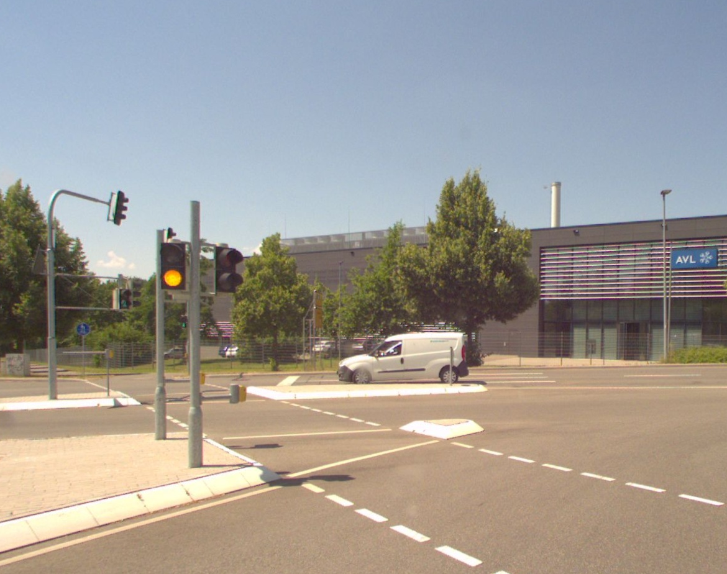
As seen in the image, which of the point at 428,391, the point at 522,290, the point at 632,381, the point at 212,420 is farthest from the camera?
the point at 522,290

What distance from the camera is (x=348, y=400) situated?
1718 centimetres

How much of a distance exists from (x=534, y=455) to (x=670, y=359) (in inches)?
836

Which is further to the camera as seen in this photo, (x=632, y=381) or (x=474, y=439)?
(x=632, y=381)

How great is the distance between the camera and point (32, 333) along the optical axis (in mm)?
38667

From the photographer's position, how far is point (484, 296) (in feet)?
94.5

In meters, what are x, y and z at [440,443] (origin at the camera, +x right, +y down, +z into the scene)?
(1.32, 2.56, 9.76)

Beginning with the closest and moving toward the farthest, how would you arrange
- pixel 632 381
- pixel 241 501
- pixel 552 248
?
pixel 241 501
pixel 632 381
pixel 552 248

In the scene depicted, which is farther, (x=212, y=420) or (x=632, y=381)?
(x=632, y=381)

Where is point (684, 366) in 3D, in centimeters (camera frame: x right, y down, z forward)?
(1460, 349, 2516)

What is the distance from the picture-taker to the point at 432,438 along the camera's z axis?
10.2 m

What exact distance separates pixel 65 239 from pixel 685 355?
1485 inches

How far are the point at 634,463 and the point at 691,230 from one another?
44726 mm

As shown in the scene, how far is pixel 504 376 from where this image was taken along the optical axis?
2396 cm

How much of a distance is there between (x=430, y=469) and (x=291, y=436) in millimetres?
3923

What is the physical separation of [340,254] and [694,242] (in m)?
39.4

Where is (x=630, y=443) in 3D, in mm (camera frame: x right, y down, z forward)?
(4447, 2544, 9208)

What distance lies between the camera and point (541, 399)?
1619 cm

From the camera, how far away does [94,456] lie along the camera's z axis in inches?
336

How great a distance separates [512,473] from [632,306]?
46.5 metres

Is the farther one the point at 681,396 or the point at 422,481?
the point at 681,396

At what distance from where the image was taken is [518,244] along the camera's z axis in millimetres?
29463

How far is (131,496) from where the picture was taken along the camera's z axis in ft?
20.2
